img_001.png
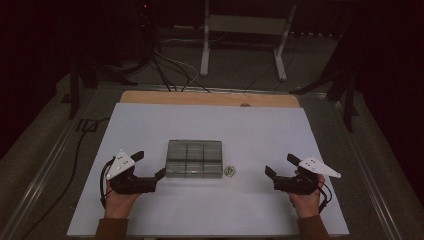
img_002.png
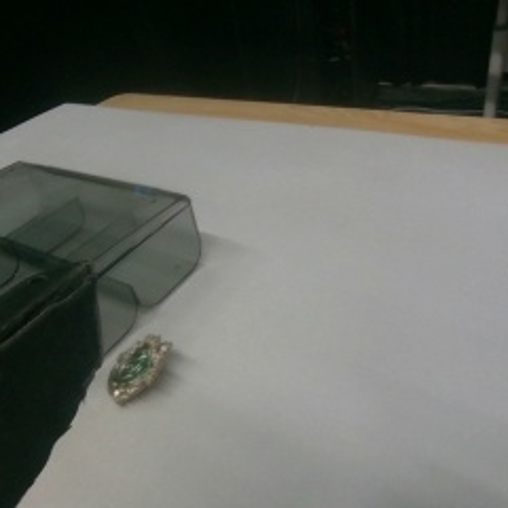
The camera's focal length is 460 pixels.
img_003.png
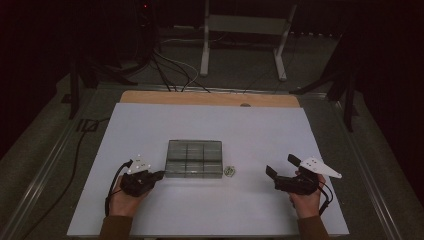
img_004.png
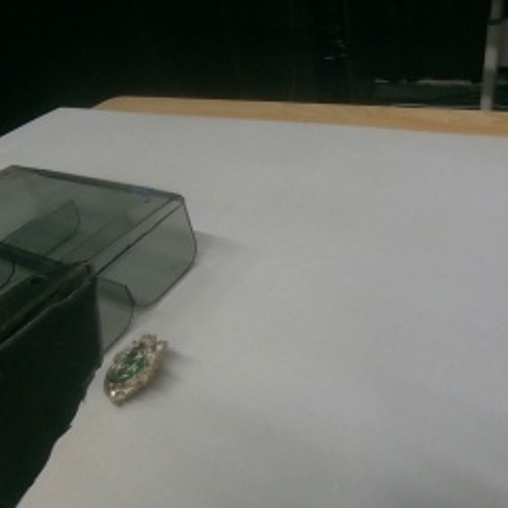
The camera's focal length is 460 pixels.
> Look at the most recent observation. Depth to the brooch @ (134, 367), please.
That's 22.9 cm.
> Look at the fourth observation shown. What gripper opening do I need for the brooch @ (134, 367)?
Roughly 3.5 cm.
